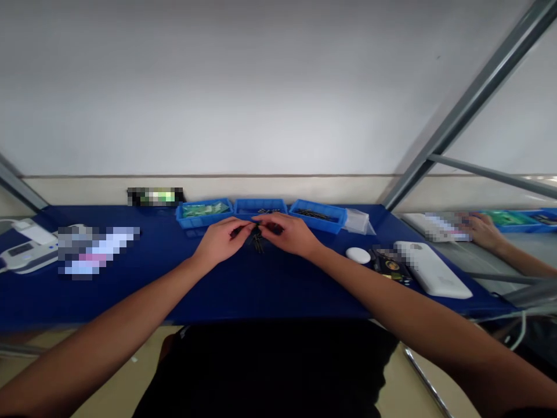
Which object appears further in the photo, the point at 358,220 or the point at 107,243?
the point at 358,220

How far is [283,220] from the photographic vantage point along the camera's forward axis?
361mm

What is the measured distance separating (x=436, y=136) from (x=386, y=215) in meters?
0.320

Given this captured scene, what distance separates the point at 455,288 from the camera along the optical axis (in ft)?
1.237

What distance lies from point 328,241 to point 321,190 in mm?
216

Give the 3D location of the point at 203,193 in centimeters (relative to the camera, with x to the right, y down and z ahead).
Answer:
(-24.1, -6.6, 54.5)

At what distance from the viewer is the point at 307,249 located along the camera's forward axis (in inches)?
13.65

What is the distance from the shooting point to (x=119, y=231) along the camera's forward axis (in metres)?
0.395

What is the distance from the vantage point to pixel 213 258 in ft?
1.088

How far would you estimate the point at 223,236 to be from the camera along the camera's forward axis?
1.132ft

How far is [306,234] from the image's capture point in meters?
0.356

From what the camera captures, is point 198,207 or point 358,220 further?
point 358,220

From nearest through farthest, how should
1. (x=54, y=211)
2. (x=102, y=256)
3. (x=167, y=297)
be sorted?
(x=167, y=297) < (x=102, y=256) < (x=54, y=211)

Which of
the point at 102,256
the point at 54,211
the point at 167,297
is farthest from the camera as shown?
the point at 54,211

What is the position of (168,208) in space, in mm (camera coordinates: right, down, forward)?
(-365, -1, 549)

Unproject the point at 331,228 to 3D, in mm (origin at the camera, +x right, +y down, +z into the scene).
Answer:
(137, 68, 501)

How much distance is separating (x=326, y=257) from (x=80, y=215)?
0.748m

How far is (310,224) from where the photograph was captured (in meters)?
0.496

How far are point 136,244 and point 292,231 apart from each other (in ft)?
1.363

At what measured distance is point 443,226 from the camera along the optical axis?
61.5 cm

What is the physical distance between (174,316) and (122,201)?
0.441 m

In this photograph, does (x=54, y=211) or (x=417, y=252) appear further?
(x=54, y=211)

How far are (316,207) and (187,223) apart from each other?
0.368 m
